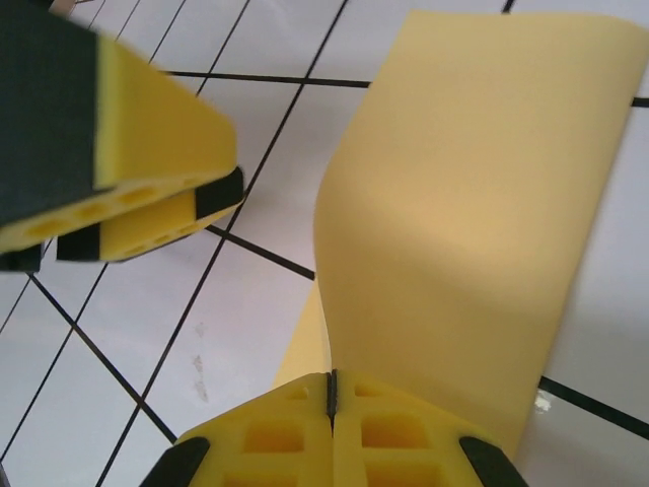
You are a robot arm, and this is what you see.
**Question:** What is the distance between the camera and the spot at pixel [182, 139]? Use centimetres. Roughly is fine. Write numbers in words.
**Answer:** ten centimetres

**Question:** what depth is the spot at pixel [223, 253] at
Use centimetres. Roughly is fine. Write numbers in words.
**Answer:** twenty-two centimetres

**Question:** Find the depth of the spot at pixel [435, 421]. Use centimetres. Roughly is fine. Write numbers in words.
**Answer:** seven centimetres

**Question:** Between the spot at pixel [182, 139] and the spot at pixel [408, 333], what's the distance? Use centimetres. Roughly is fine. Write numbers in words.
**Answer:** ten centimetres

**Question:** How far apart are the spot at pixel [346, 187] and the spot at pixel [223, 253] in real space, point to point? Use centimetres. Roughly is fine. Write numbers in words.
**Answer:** eight centimetres

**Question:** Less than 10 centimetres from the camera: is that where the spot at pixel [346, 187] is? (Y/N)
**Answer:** N

